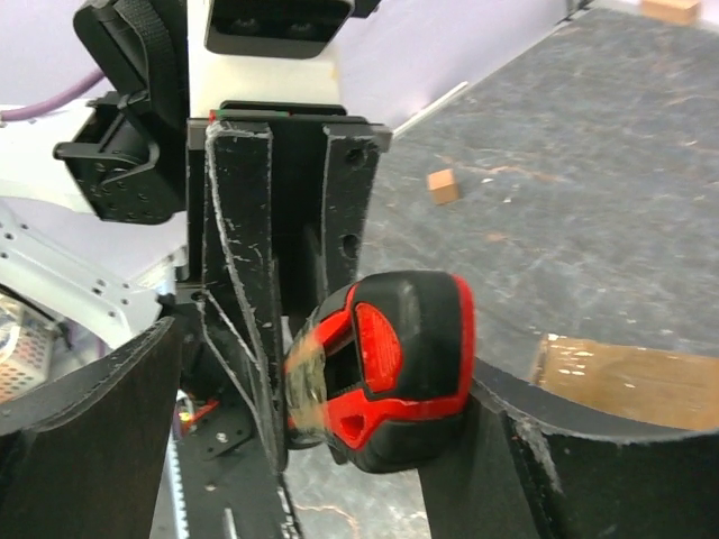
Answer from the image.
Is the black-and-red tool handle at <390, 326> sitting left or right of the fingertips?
right
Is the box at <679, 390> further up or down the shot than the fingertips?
down
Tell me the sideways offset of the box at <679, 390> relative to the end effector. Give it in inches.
7.9 to the right
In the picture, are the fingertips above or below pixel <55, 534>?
above
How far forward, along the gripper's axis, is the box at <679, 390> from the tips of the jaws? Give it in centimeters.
2.8
